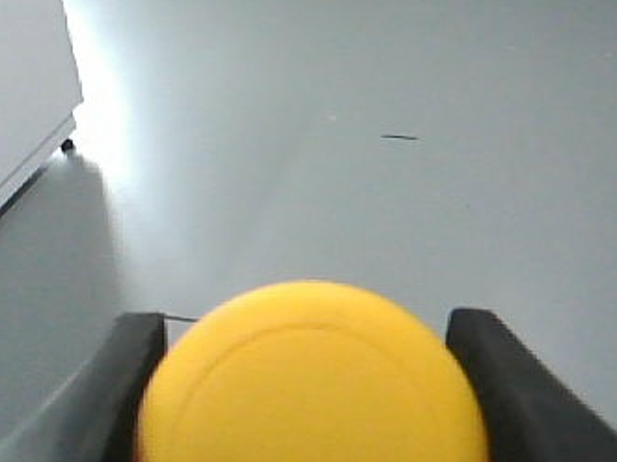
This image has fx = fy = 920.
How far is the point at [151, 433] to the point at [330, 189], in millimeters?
About 1987 mm
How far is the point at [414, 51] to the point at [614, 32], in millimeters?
About 579 mm
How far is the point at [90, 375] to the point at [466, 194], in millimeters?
About 1952 mm
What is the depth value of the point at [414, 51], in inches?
About 104.3 in
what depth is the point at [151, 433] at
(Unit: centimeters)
About 10.0 cm
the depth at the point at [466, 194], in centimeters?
About 201.5 cm
